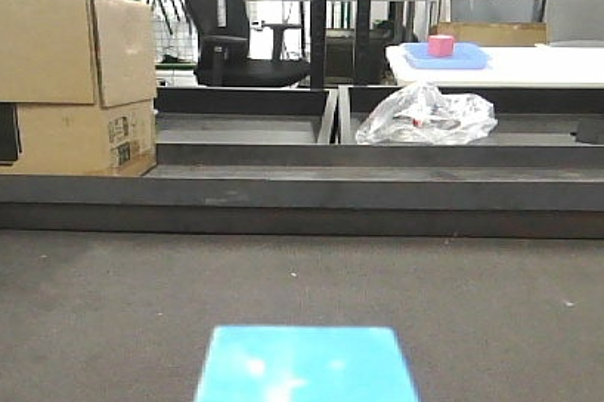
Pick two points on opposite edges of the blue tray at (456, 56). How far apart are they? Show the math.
Actual size ~ 23.0 cm
Endpoints: (405, 56), (488, 56)
Size in pixels = 488 - 405 = 83 px
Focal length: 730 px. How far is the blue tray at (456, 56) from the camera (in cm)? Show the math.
Distance from the camera = focal length * actual size / size in pixels = 730 * 23.0 / 83 = 202.3 cm
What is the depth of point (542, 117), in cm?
171.1
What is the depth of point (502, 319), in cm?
74.9
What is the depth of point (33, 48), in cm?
88.3
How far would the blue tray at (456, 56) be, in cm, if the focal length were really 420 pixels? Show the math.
Distance from the camera = focal length * actual size / size in pixels = 420 * 23.0 / 83 = 116.4 cm
